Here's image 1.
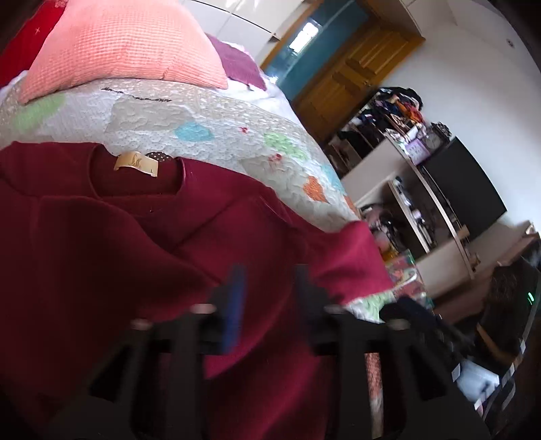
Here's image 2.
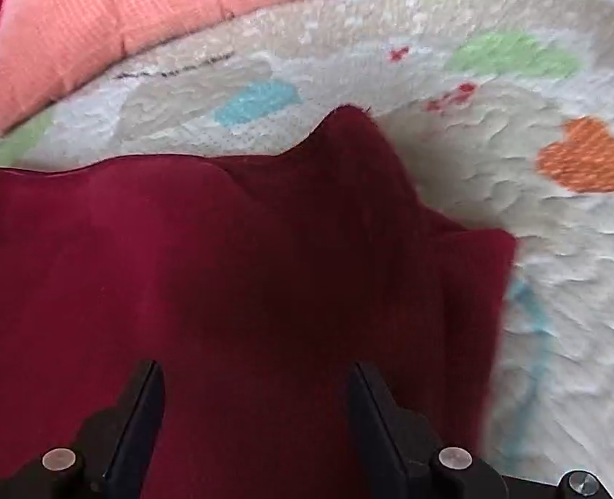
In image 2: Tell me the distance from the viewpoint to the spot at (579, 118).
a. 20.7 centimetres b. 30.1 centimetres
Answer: a. 20.7 centimetres
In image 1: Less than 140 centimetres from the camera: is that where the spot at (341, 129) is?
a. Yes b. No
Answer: b. No
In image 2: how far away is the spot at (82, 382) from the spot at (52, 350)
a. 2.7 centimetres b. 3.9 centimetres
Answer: a. 2.7 centimetres
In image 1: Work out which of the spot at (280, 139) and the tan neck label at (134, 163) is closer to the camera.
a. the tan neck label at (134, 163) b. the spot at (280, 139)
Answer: a. the tan neck label at (134, 163)
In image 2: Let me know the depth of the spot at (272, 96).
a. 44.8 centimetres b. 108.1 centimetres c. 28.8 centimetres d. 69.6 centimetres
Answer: c. 28.8 centimetres
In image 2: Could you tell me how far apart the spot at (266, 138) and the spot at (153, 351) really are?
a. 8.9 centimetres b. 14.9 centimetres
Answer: b. 14.9 centimetres
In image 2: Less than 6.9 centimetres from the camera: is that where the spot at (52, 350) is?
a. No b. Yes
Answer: a. No
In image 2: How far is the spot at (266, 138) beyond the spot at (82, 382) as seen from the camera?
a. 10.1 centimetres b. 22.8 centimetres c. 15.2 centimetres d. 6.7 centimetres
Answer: a. 10.1 centimetres
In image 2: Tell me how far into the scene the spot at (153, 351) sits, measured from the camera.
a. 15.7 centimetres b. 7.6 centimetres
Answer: a. 15.7 centimetres
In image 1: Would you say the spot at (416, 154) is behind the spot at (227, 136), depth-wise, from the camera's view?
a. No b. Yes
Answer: b. Yes
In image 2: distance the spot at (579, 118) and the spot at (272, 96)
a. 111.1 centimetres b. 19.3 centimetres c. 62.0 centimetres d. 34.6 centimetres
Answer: b. 19.3 centimetres
